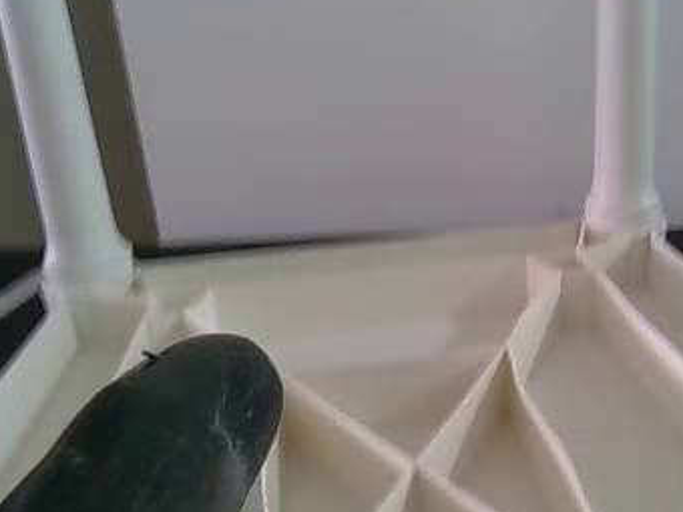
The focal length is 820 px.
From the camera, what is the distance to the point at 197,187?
2.288 ft

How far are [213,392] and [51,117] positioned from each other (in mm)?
415

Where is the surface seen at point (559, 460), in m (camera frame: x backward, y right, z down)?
(-0.275, 0.075, 0.071)

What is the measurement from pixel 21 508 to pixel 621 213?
0.45 m

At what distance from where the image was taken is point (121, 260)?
49.8cm

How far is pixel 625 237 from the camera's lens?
0.47 metres

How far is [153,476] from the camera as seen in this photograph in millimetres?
71

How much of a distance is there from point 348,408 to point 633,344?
141 mm

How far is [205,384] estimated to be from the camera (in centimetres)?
8.5

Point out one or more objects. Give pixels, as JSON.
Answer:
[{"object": "upturned white table", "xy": [467, 478]}]

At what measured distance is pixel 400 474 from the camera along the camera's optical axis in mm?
276

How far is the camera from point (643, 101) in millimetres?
458

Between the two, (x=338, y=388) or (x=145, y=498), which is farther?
(x=338, y=388)

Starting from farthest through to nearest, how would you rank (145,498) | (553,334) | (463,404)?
(553,334) > (463,404) > (145,498)

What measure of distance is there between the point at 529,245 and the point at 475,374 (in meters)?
0.16

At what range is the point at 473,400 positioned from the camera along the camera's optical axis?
0.32 meters

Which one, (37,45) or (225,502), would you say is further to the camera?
(37,45)

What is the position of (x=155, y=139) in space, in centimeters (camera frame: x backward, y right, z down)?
(-69.3, -14.9, -9.4)
